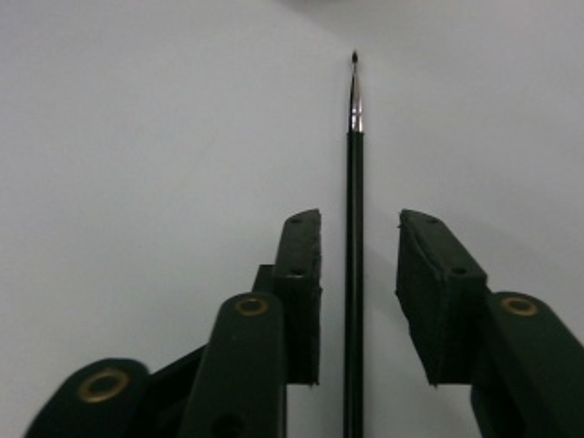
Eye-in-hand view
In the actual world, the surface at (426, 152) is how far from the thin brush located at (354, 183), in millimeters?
About 29 mm
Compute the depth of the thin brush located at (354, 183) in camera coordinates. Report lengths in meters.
About 0.138 m
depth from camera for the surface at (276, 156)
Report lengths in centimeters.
About 14.5 cm
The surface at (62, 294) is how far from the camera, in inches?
About 5.3 in
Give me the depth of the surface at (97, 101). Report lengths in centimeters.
About 15.8 cm
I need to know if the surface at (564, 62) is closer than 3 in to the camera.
No
